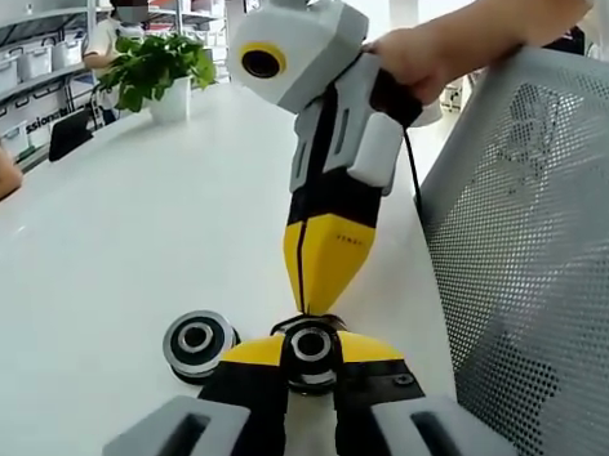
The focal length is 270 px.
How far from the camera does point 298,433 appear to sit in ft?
0.34

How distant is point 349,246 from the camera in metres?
0.12

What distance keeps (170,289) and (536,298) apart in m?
0.25

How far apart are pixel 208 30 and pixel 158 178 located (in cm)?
470.8

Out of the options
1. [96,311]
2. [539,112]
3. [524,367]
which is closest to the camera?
[524,367]

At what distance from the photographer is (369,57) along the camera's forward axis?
0.12 m

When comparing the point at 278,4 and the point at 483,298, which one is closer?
the point at 278,4

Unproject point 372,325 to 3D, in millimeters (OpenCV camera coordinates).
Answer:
(40, 59, 154)

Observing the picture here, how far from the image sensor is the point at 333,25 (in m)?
0.11

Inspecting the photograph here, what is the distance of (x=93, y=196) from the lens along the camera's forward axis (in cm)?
33.6

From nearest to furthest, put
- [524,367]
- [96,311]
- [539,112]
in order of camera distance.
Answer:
[524,367] → [539,112] → [96,311]

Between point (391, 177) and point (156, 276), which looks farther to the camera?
point (156, 276)

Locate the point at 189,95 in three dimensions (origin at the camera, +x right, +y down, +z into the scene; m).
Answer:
(-0.363, -0.399, 0.716)

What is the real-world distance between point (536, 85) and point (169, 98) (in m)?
0.82

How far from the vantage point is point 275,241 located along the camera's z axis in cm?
22.6

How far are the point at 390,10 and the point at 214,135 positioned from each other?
5.62 meters

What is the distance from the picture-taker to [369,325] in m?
0.15

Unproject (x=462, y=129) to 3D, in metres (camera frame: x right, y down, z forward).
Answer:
(0.151, -0.094, 0.218)

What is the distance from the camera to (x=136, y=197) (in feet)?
1.03

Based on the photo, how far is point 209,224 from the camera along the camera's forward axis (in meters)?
0.25

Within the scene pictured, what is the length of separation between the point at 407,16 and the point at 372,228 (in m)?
5.96

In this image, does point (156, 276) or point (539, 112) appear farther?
point (156, 276)

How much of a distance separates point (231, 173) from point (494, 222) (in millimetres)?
305
